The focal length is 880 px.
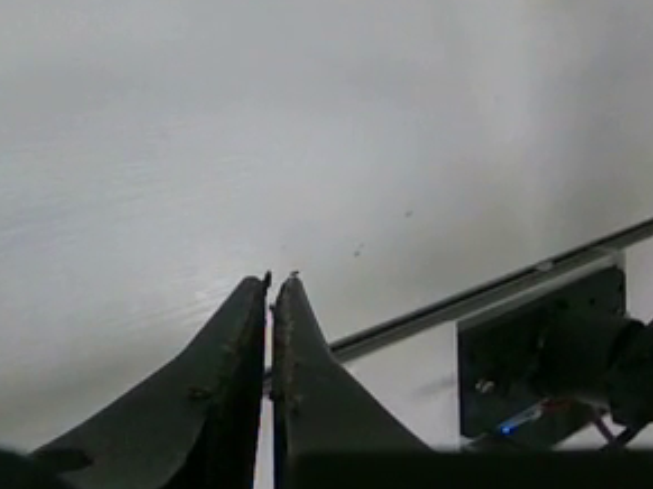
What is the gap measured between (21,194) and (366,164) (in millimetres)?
200

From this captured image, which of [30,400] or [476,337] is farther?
[476,337]

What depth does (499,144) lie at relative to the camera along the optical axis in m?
0.570

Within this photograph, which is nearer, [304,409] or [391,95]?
[304,409]

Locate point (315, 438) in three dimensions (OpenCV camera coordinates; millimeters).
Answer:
(-1, 18, 83)

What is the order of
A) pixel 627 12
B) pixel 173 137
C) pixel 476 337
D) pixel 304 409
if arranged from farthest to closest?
1. pixel 627 12
2. pixel 476 337
3. pixel 173 137
4. pixel 304 409

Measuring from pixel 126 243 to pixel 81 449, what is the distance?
0.321 metres

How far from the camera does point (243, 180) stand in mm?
433

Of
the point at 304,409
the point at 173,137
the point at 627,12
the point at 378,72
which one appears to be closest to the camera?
the point at 304,409

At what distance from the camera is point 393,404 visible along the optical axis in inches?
20.53

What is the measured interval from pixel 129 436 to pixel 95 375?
1.053 ft

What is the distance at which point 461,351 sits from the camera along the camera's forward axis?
1.813ft

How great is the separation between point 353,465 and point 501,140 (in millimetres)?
554

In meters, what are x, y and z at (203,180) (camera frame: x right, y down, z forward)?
(-0.058, -0.031, 0.416)

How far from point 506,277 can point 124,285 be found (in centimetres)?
28.9

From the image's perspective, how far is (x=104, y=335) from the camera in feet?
1.282

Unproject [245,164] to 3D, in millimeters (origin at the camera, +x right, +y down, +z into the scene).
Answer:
(-40, -39, 432)

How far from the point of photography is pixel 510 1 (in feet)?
1.843

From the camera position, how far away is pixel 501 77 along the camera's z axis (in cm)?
56.4

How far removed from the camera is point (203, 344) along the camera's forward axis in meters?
0.110

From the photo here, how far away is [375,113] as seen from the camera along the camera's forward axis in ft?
1.608

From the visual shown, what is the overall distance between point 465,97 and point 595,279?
191 mm

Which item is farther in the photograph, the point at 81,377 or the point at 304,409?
the point at 81,377
